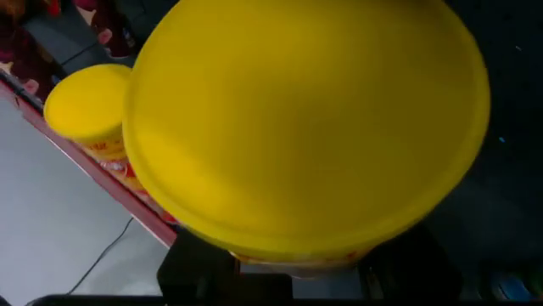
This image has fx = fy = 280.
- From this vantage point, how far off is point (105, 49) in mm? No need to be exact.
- Looks like 552 mm.
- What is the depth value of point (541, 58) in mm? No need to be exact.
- Estimated at 252 mm.
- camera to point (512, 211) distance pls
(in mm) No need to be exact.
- It's 360 mm away.
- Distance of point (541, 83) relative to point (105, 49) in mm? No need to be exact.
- Straight line: 669 mm.
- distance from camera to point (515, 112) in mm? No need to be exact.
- Roughly 298 mm from the viewpoint.
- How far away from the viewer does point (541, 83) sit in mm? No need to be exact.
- Looks like 266 mm.
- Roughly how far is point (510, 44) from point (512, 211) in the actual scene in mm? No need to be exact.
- Looks like 225 mm.
